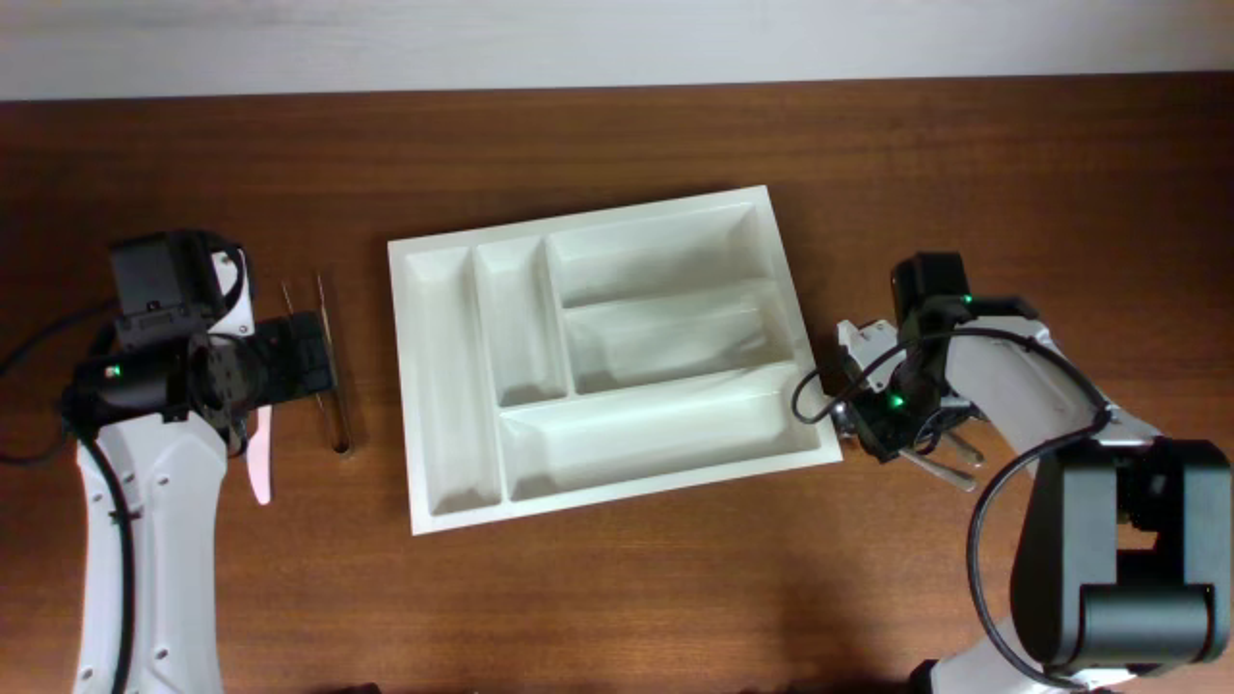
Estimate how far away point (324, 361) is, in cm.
71.3
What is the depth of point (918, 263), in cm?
76.4
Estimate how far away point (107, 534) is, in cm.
44.9
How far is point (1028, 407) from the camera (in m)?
0.551
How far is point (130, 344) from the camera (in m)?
0.554
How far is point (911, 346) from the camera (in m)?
0.696
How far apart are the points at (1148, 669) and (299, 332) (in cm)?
62.8
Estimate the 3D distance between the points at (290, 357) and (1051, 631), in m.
0.554
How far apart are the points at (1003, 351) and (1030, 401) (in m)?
0.059
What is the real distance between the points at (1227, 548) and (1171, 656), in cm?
6.5
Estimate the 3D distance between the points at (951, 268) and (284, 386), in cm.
55.8
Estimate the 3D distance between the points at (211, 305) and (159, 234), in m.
0.057
